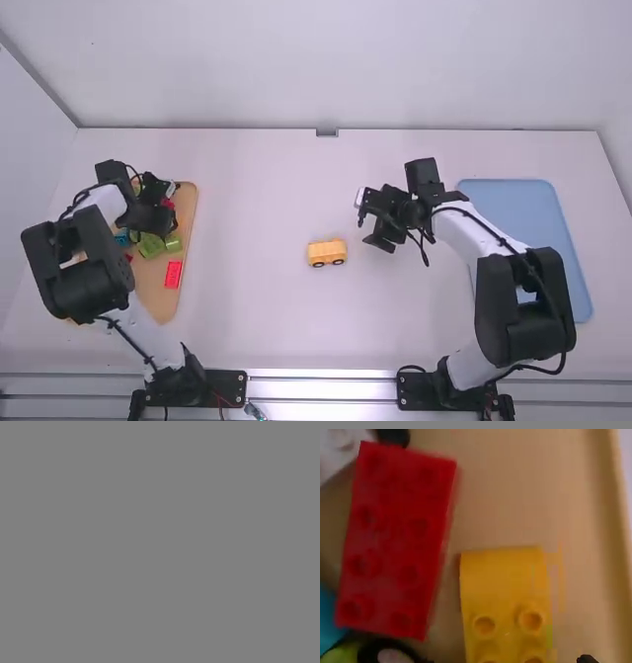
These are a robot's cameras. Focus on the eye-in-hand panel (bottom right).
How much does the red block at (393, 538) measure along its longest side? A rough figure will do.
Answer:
6 centimeters
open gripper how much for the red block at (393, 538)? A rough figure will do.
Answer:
3 centimeters
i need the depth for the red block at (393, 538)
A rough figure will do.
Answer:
10 centimeters
